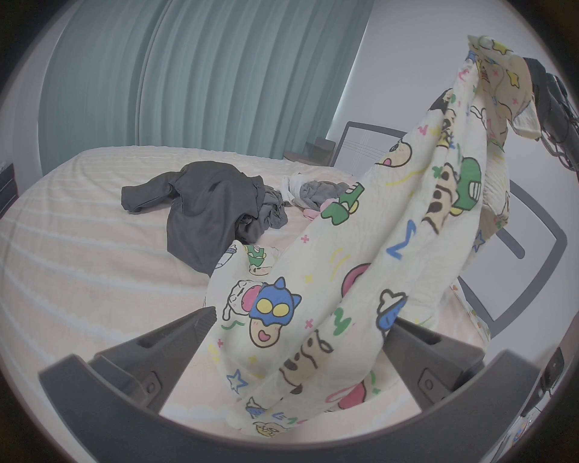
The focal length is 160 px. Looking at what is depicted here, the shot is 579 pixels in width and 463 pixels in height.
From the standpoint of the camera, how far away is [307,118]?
4.179 ft

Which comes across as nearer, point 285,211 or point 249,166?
point 285,211

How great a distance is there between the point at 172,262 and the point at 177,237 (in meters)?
0.042

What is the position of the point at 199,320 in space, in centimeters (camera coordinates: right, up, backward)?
(-4.9, -4.9, -7.1)

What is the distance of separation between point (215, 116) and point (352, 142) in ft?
3.570

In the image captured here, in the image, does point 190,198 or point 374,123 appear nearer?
point 190,198

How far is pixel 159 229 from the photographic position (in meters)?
0.263

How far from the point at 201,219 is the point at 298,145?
4.923 ft

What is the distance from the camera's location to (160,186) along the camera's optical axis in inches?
11.71

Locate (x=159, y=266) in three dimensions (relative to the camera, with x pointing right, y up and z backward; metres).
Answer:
(-0.209, -0.057, -0.203)

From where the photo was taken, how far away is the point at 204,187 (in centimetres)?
29.7

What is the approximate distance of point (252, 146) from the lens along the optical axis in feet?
4.131

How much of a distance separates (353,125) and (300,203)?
1002mm

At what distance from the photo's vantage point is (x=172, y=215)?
0.243 meters

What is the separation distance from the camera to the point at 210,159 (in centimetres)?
71.8

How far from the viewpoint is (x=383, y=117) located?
0.767 m

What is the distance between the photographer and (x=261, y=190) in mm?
366

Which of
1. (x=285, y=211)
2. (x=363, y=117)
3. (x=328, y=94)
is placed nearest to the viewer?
(x=285, y=211)

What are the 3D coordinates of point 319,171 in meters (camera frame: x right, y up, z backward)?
(0.147, 0.286, -0.719)

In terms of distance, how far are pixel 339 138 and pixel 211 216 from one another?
4.448 feet

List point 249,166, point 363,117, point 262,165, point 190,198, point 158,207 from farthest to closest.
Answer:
1. point 363,117
2. point 262,165
3. point 249,166
4. point 158,207
5. point 190,198

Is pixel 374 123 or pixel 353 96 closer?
pixel 374 123

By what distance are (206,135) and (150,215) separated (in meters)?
1.140
